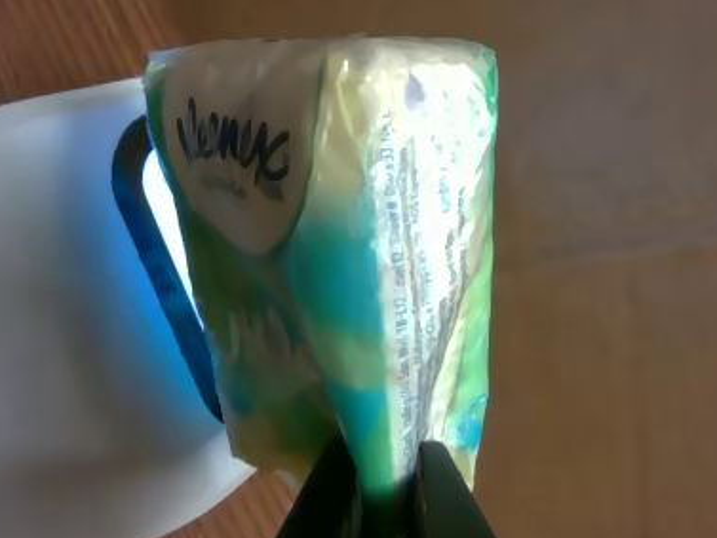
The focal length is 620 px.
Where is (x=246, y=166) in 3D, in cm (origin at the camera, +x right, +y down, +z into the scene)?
(-1.4, -1.3, 7.7)

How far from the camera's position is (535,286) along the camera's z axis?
0.227 meters

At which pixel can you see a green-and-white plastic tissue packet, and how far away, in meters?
(343, 232), 0.073 meters

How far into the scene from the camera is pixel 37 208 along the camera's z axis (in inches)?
4.42

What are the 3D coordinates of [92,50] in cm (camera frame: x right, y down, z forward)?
(-8.8, -7.3, 20.9)

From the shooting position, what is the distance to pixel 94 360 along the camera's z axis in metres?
0.120

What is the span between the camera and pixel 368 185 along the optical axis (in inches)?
2.82

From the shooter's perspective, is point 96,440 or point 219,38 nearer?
point 96,440

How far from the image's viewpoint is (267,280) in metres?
0.084

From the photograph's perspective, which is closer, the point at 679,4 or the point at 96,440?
the point at 96,440

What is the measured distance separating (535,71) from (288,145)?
0.522 feet

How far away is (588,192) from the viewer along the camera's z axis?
0.209 metres

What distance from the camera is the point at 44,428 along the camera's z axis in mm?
122

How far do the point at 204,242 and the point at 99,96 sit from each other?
0.164 feet

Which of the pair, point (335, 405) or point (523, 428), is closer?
point (335, 405)

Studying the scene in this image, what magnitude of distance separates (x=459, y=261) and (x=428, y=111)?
2.2 cm

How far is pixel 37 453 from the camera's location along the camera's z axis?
0.405ft

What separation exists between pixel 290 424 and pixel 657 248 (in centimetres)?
16.0
